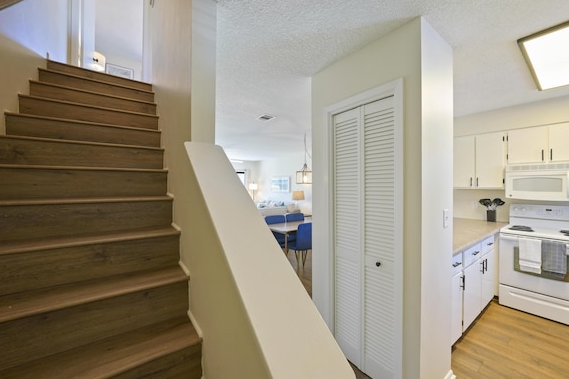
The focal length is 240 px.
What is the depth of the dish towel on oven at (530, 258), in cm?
251.2
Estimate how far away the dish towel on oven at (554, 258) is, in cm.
236.7
